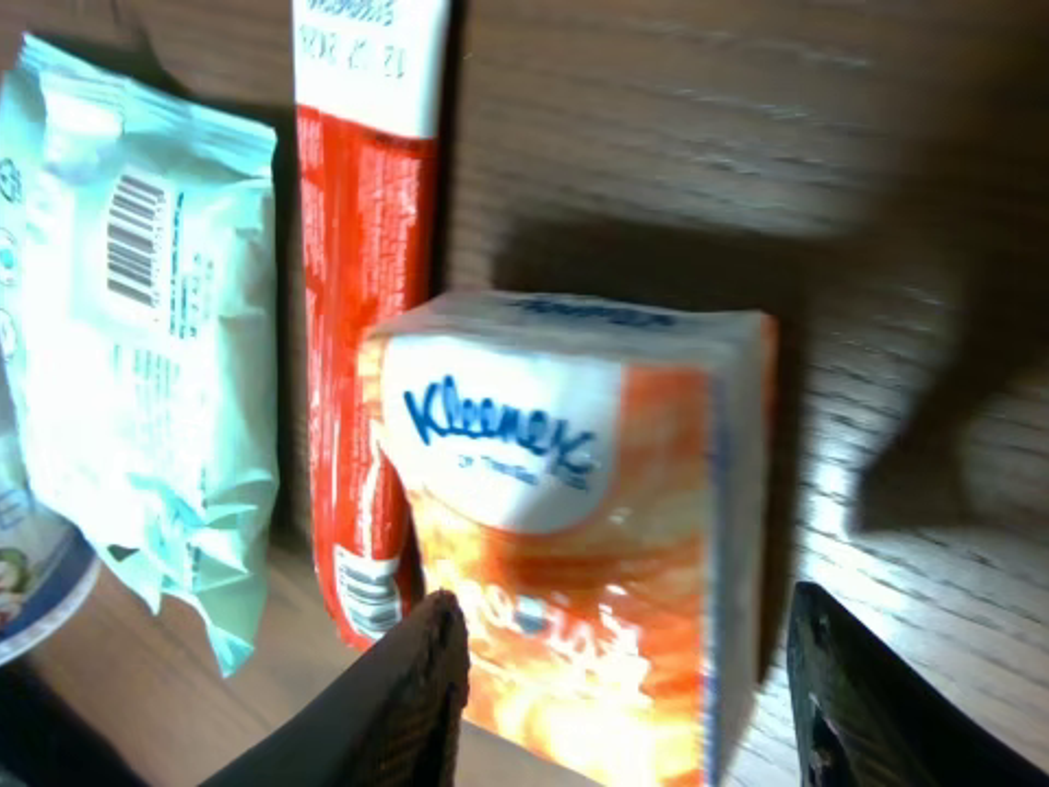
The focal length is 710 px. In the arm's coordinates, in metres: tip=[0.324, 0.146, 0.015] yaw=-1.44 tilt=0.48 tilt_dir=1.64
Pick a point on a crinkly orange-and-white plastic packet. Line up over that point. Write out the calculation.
Crinkly orange-and-white plastic packet: at (569, 407)
Going straight down, the gripper lands at: (613, 650)
Error right in the picture ≈ -0.005 m
Error up in the picture ≈ 0.035 m
Picture right, in the arm's axes = (cos(yaw), sin(yaw)) = (cos(-1.44), sin(-1.44)) = (0.130, -0.991)
Picture up, in the arm's axes = (-sin(yaw), cos(yaw)) = (0.991, 0.130)
Move = error right * picture right + error up * picture up = -0.005 * (0.130, -0.991) + 0.035 * (0.991, 0.130) = (0.034, 0.010) m
Goal = tip + move = (0.324, 0.146) + (0.034, 0.010) = (0.358, 0.156) m
Distance to move = sqrt(0.034^2 + 0.010^2) = 0.035 m
Lined up before the move (within 0.02 m)? 0.035 >= 0.02, so no
